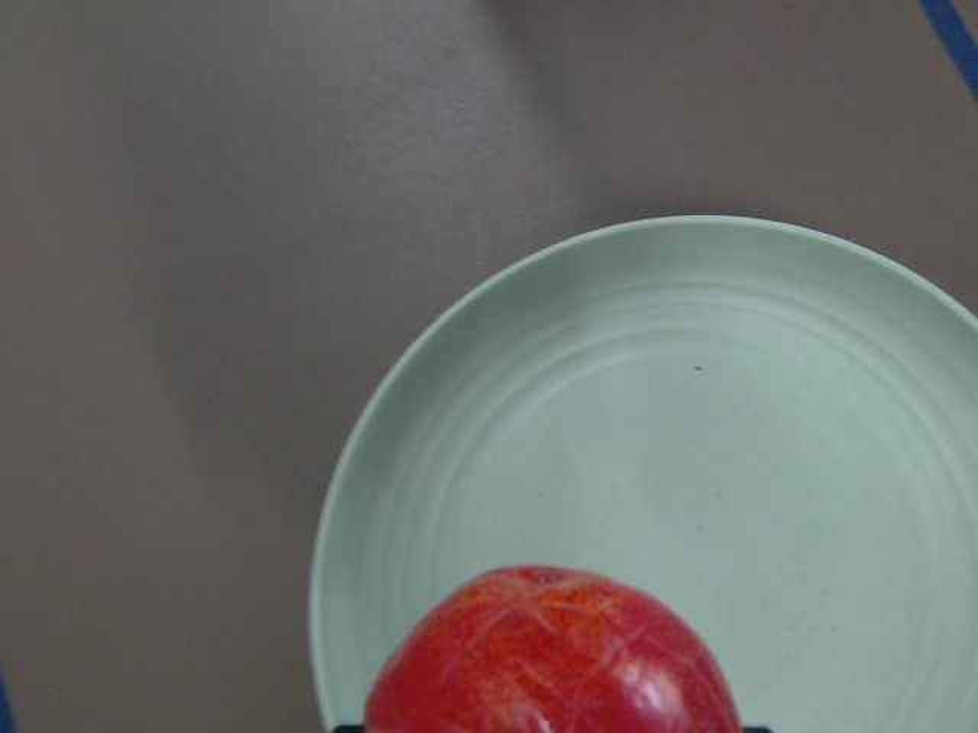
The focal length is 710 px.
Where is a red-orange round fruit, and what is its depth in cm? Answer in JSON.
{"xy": [535, 649], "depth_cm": 15.6}
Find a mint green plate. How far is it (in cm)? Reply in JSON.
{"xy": [711, 411], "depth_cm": 23.7}
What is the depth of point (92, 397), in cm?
26.7
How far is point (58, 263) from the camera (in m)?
0.276
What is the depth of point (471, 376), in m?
0.236
